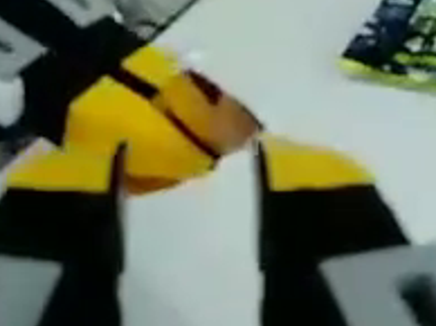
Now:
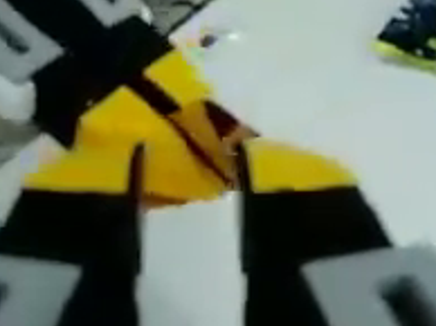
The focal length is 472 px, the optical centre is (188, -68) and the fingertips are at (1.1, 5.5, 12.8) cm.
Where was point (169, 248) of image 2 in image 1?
[153, 248]
